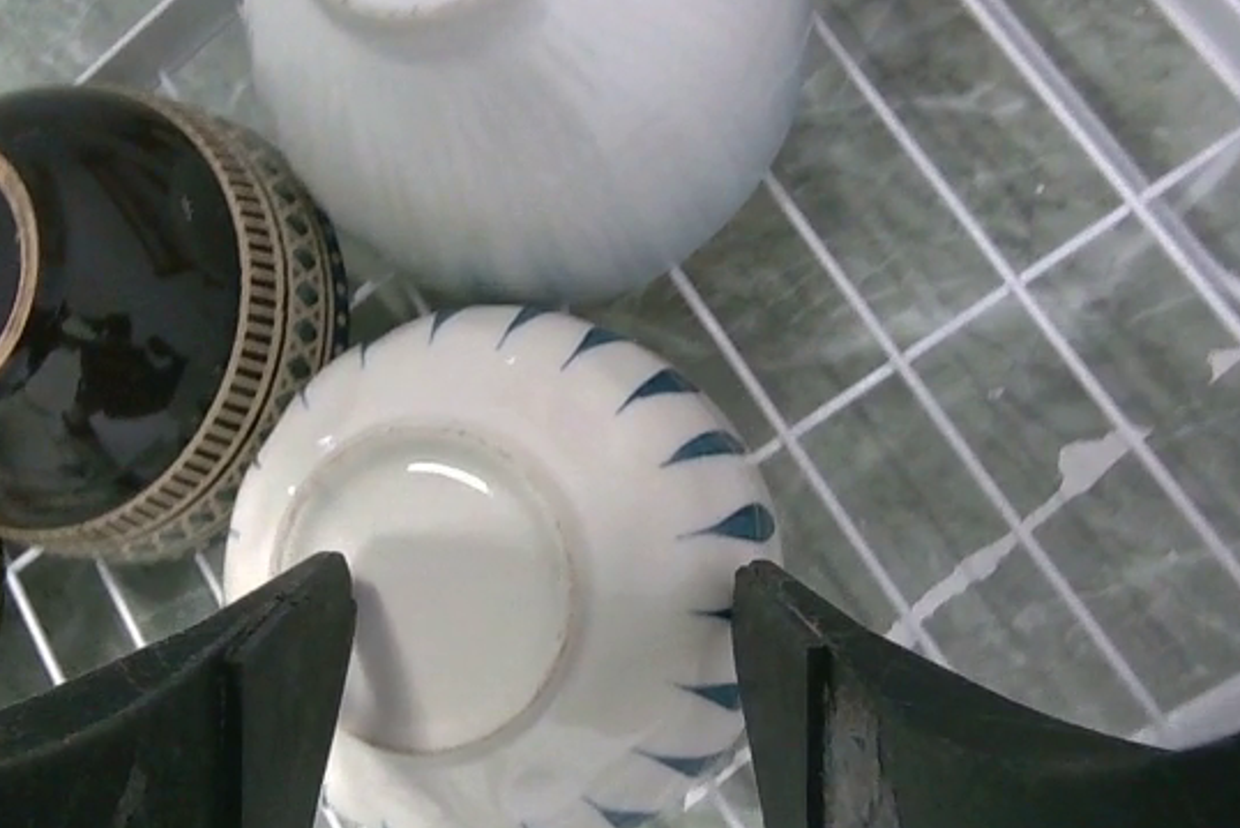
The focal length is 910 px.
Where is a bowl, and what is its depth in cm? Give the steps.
Position in the image: (542, 506)
Endpoints: (394, 331), (636, 826)
Span in pixels = sqrt((636 - 394)^2 + (826 - 331)^2) = 551 px
Actual span ≈ 9.4 cm
Depth = focal length * actual span / span in pixels = 910 * 9.4 / 551 = 15.5 cm
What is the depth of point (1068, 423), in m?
0.21
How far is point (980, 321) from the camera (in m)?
0.22
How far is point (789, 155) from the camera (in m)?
0.23
